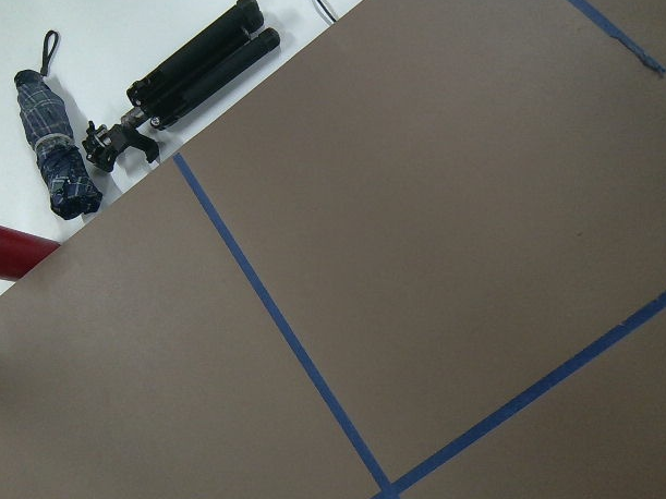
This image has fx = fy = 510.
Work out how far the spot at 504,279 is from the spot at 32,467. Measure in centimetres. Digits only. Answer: 51
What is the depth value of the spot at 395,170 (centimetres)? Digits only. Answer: 48
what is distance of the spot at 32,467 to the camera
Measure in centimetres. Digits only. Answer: 52
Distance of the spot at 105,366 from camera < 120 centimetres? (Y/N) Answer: Y
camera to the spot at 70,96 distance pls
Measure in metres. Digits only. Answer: 0.73
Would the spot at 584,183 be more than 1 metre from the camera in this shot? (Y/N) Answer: N
